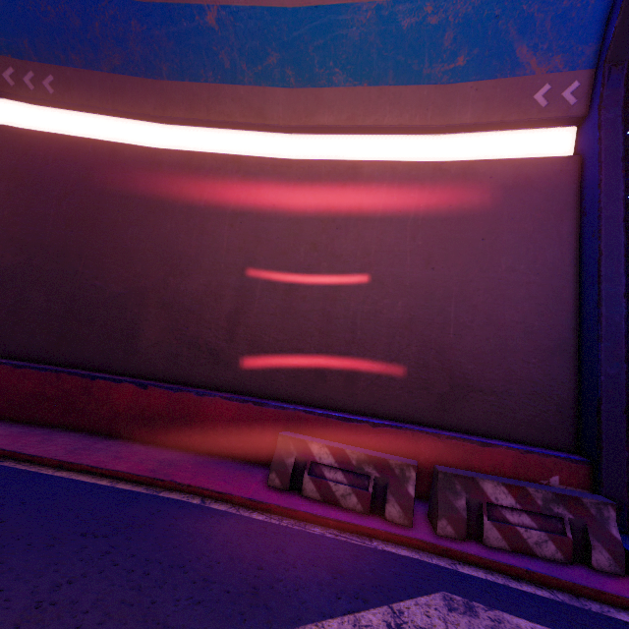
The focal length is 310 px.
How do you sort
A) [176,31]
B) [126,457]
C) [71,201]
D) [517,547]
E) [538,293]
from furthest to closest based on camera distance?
[71,201] > [176,31] > [538,293] > [126,457] > [517,547]

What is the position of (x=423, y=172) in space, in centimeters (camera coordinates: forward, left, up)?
(780, -269, 352)

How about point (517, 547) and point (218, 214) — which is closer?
point (517, 547)

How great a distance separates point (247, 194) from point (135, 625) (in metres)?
8.28

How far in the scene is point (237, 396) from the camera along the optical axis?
717cm

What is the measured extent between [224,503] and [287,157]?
849 cm

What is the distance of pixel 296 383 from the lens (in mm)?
7430

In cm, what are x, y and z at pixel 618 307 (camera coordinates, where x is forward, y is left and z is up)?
(560, -541, 13)

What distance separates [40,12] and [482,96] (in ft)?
36.7

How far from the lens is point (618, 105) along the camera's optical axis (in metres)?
6.23

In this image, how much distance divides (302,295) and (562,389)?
229 inches

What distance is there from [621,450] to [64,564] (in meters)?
7.91

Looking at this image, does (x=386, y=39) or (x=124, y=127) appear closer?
(x=386, y=39)

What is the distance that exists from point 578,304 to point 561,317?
1.40 feet

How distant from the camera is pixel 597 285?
19.1 feet

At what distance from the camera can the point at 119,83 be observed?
8.57 m

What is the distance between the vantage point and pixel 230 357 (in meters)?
7.76

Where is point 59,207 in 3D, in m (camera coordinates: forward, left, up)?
(8.58, 6.96, 2.91)

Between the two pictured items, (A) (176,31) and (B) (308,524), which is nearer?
(B) (308,524)

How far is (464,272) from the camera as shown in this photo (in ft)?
23.5

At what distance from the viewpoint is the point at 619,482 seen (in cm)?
514

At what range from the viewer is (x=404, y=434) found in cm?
630

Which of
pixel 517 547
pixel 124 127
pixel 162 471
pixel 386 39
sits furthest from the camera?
pixel 124 127
